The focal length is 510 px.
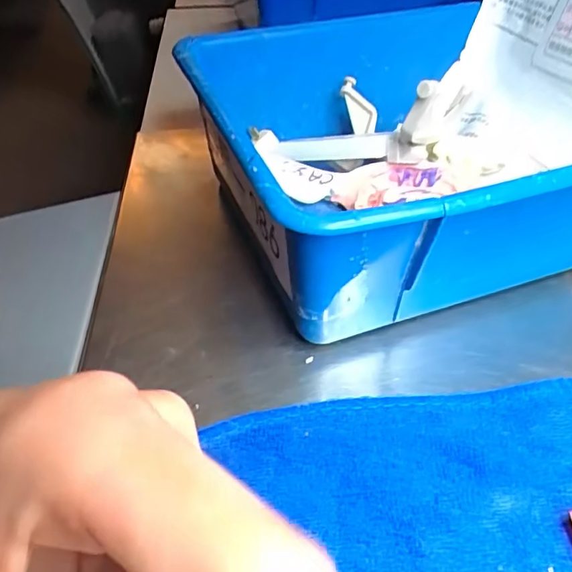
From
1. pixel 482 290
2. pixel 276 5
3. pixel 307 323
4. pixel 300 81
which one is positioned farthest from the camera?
pixel 276 5

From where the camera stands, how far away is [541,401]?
0.165m

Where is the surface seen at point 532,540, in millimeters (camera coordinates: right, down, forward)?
(68, 71, 142)

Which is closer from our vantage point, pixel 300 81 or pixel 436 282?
pixel 436 282

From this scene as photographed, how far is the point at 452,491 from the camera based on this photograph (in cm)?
15.2

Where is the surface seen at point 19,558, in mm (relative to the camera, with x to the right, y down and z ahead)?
(-44, 44, 83)

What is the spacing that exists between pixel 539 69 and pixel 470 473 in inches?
8.38

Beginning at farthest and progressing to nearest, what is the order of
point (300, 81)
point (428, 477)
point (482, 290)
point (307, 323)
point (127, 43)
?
point (127, 43), point (300, 81), point (482, 290), point (307, 323), point (428, 477)

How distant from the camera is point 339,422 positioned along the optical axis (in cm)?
16.8

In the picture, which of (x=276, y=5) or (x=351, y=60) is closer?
(x=351, y=60)

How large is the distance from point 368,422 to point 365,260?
54mm

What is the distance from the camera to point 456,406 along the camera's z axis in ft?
0.557

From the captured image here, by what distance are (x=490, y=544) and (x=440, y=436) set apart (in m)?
0.032

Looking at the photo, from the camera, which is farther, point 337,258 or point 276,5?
point 276,5

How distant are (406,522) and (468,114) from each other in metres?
0.225

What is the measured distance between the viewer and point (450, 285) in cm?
18.5

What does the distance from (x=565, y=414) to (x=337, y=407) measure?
2.87 inches

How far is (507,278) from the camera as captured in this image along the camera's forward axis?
7.76 inches

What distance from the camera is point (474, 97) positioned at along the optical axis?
286mm

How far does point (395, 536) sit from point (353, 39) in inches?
9.05

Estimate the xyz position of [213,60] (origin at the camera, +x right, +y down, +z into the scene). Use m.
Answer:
(-0.035, -0.109, 0.246)

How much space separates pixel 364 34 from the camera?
26.3 cm

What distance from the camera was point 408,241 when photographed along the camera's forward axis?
0.155 metres
